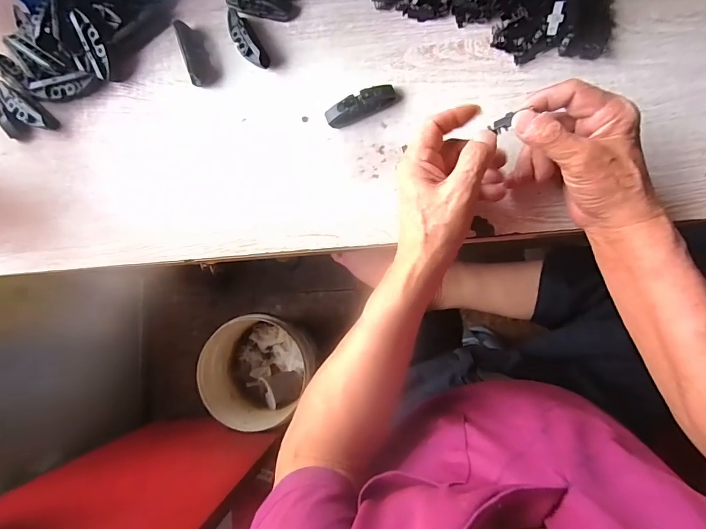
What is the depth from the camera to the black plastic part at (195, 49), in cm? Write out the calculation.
Edges: (181, 20), (203, 86)
Real size across the view: about 7.4 cm
Size in pixels = sqrt((203 - 181)^2 + (86 - 20)^2) = 70 px
Focal length: about 390 px
Distance = focal length * real size / size in pixels = 390 * 7.4 / 70 = 41.2 cm
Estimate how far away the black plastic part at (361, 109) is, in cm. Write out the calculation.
Edges: (326, 120), (395, 90)
Real size across the view: about 7.5 cm
Size in pixels = sqrt((395 - 326)^2 + (120 - 90)^2) = 75 px
Distance = focal length * real size / size in pixels = 390 * 7.5 / 75 = 39.0 cm
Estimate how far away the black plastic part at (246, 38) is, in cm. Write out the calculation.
Edges: (229, 8), (264, 68)
Real size across the view: about 7.3 cm
Size in pixels = sqrt((264 - 229)^2 + (68 - 8)^2) = 69 px
Distance = focal length * real size / size in pixels = 390 * 7.3 / 69 = 41.3 cm
